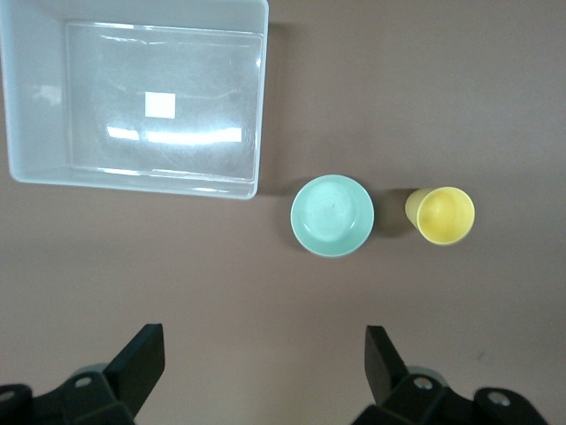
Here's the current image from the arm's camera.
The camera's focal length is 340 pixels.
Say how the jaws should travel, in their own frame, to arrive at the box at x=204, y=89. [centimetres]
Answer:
11.0 centimetres to the left, 21.9 centimetres up, 36.2 centimetres forward
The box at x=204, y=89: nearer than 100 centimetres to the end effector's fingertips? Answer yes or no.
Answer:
yes
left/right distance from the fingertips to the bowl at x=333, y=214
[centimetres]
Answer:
8.4 centimetres to the right
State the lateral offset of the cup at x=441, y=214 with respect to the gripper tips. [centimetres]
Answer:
23.9 centimetres to the right
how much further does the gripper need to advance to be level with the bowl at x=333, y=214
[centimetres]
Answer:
approximately 37.4 centimetres
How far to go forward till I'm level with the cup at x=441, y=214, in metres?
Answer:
approximately 0.342 metres
